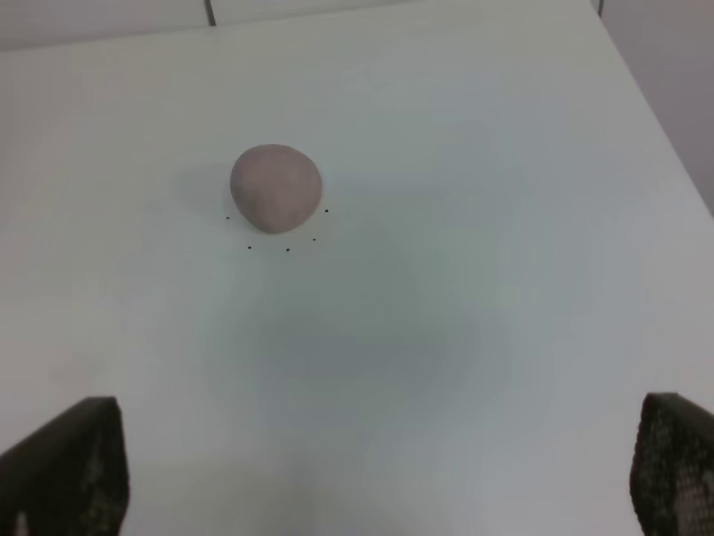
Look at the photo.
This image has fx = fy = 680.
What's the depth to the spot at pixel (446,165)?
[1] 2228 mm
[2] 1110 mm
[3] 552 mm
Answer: [3] 552 mm
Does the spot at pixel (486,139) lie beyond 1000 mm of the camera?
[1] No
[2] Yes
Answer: [1] No
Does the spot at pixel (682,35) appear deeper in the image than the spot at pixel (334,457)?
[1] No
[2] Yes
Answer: [2] Yes
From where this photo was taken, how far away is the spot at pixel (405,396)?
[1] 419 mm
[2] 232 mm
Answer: [1] 419 mm
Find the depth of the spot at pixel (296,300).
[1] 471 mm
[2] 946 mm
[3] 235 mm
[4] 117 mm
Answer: [1] 471 mm
